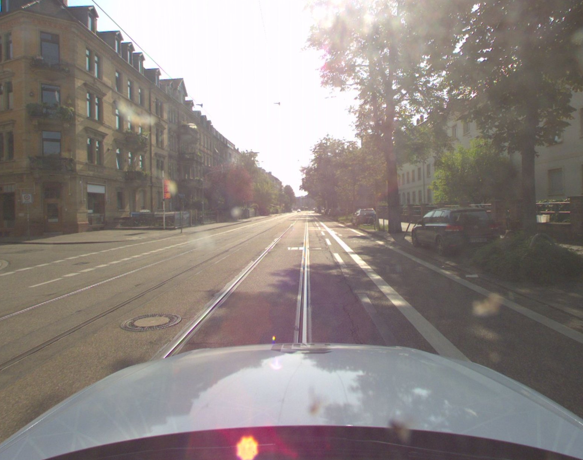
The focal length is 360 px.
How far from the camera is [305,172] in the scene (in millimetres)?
62105

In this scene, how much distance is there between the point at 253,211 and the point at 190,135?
31.4 meters

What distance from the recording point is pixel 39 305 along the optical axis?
21.9 feet

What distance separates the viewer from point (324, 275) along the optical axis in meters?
8.89

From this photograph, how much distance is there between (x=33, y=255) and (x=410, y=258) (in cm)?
1580

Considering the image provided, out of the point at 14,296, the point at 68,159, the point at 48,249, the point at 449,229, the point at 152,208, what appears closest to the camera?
the point at 14,296

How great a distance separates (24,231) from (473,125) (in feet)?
92.7

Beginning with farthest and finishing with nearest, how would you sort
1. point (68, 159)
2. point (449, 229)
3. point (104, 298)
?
point (68, 159)
point (449, 229)
point (104, 298)

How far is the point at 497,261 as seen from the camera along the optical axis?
315 inches

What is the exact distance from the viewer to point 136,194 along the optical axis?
1452 inches

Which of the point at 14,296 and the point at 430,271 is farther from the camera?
the point at 430,271

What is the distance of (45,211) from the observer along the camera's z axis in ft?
86.0

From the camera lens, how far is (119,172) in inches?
1332

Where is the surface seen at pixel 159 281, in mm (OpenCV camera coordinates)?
(-3079, 1180, 8610)

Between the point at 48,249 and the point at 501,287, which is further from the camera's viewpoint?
the point at 48,249

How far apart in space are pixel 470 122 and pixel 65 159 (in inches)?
1082

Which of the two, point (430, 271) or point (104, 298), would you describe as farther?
point (430, 271)

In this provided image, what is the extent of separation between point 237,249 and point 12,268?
775 cm

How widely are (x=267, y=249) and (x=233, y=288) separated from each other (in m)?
7.57

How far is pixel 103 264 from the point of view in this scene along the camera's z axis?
12.2 metres

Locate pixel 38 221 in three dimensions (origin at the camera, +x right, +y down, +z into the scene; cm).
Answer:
(-1783, -64, 2586)

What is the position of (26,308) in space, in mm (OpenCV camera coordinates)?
(-4598, 1324, 6464)

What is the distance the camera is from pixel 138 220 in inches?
1295
